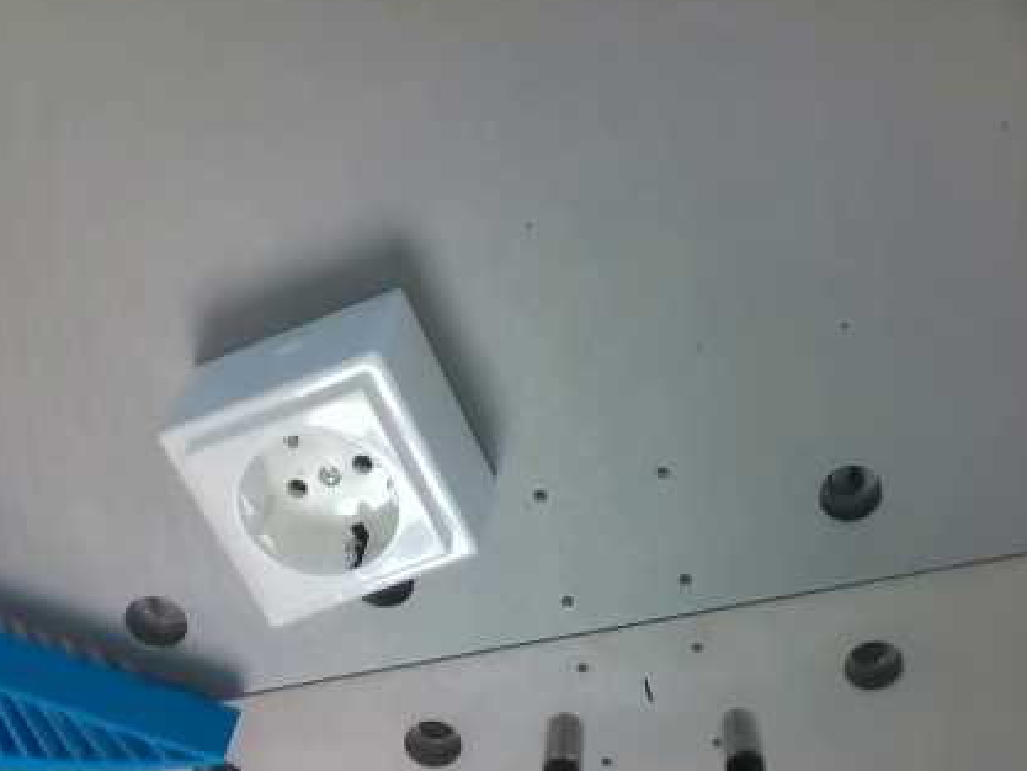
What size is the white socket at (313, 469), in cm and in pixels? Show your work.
True span: about 7.4 cm
Edges: (206, 513), (460, 411)
Apparent span = sqrt((460 - 206)^2 + (513 - 411)^2) = 274 px
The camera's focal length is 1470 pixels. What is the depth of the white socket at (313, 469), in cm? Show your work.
Depth = focal length * true span / apparent span = 1470 * 7.4 / 274 = 39.7 cm
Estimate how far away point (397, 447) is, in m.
0.370
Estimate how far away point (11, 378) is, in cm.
41.2
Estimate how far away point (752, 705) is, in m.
0.469
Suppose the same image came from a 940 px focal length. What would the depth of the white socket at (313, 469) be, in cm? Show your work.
Depth = focal length * true span / apparent span = 940 * 7.4 / 274 = 25.4 cm
